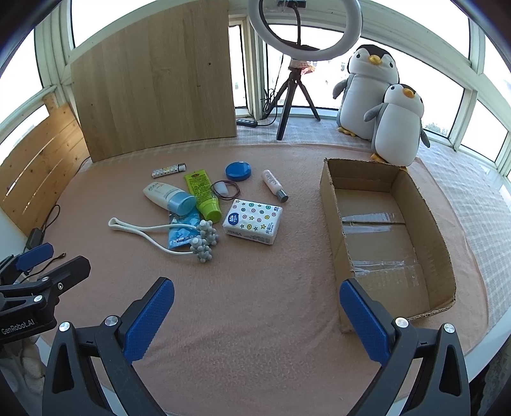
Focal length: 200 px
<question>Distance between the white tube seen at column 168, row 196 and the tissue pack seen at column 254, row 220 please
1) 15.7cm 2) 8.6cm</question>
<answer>1</answer>
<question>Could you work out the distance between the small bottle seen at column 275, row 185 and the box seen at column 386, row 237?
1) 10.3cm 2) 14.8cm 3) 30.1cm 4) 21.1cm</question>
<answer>4</answer>
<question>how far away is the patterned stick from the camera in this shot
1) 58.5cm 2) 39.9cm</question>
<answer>2</answer>
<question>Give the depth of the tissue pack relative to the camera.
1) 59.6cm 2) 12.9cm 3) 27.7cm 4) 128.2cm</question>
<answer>3</answer>
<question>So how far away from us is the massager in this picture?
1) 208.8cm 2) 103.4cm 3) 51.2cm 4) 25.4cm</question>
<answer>4</answer>
